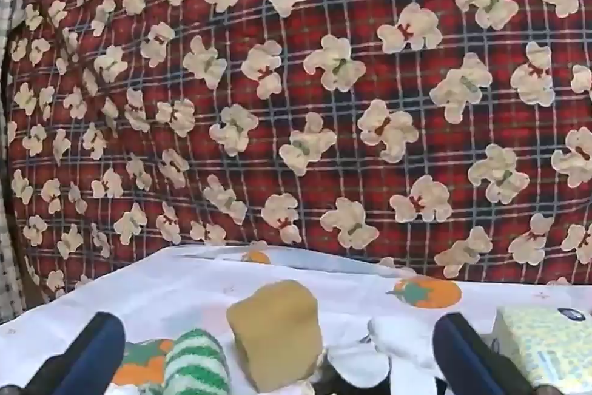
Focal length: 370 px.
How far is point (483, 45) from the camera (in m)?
0.35
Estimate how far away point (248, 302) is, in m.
0.26
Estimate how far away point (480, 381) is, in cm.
7.6
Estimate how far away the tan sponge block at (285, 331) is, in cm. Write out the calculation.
Actual size ≈ 5.8 cm
Edge pixels: (238, 347), (318, 321)
Apparent size = sqrt((318 - 238)^2 + (347 - 321)^2) = 84 px
Depth = focal length * actual size / apparent size = 370 * 5.8 / 84 = 25.5 cm
